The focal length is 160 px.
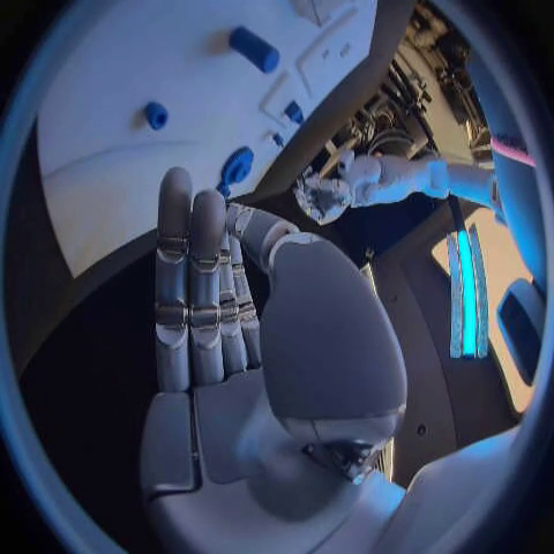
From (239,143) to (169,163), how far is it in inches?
4.28

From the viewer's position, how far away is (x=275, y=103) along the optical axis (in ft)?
0.539

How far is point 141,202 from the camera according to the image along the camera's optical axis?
0.403ft

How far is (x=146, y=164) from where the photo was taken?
98 mm

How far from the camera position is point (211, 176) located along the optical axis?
20.2 centimetres

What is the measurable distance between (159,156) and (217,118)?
0.224 feet

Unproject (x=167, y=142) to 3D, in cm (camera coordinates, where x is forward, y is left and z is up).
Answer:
(10.2, 9.6, 9.8)

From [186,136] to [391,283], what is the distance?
2771 mm

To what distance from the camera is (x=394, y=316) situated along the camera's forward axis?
1736mm

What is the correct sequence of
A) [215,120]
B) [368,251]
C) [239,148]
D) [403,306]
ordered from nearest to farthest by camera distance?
[215,120]
[239,148]
[403,306]
[368,251]

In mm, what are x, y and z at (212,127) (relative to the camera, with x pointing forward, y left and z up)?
(132, 66, 131)

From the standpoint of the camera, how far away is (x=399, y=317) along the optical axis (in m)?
1.645

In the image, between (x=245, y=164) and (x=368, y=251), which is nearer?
(x=245, y=164)

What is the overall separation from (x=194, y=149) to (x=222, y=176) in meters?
0.085

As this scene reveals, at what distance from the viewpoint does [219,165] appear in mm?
198

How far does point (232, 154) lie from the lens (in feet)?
0.652

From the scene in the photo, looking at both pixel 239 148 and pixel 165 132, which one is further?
pixel 239 148

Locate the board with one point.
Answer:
[139,151]
